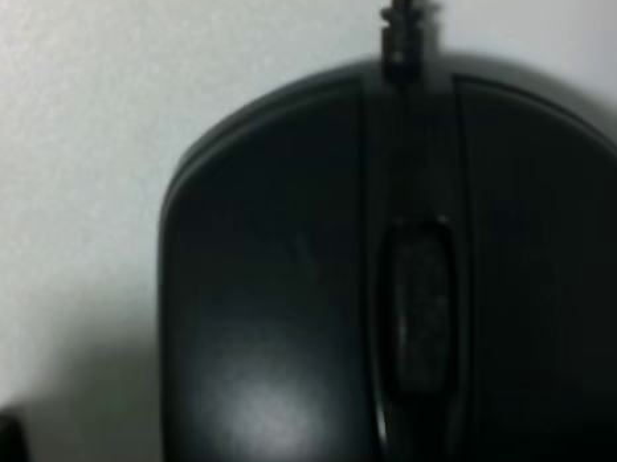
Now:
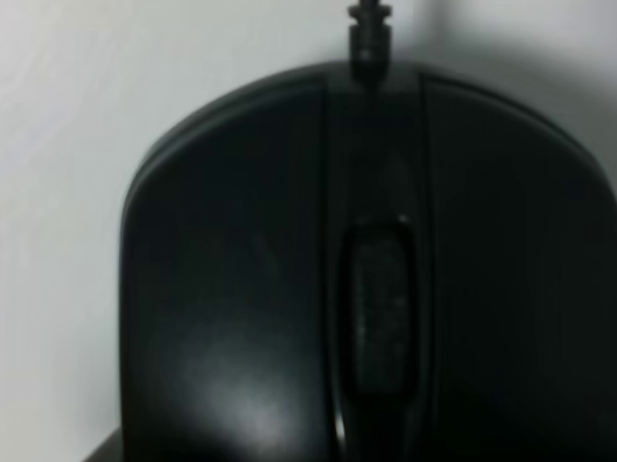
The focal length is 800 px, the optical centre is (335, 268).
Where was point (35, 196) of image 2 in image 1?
[36, 240]
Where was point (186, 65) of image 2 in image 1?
[206, 93]
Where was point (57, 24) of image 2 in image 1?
[59, 48]
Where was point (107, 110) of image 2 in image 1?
[117, 144]
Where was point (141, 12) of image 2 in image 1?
[154, 33]
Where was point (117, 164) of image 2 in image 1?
[128, 204]
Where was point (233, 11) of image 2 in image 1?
[261, 30]
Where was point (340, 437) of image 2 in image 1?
moved
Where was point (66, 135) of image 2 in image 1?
[71, 172]
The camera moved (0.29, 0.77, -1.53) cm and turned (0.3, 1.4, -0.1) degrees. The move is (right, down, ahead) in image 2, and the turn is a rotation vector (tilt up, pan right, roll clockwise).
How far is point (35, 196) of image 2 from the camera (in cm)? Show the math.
In image 1: (36, 240)
Lens distortion: small
Without the rotation = (36, 240) rotated by (-0.3, -1.4, 0.1) degrees = (14, 243)
Disparity in y = 243 - 196 = 47 px
Pixels from centre = 243 - 268 = -25 px
Depth = (focal length * move down - pixels from centre * move ahead) / disparity = (800 * 0.77 - (-25) * (-1.53)) / 47 = (616 - 38.25) / 47 = 577.75 / 47 = 12.3 cm
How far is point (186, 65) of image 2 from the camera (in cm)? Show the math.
In image 1: (206, 93)
Lens distortion: small
Without the rotation = (206, 93) rotated by (-0.3, -1.4, 0.1) degrees = (186, 96)
Disparity in y = 96 - 65 = 31 px
Pixels from centre = 96 - 268 = -172 px
Depth = (focal length * move down - pixels from centre * move ahead) / disparity = (800 * 0.77 - (-172) * (-1.53)) / 31 = (616 - 263.16) / 31 = 352.84 / 31 = 11.4 cm
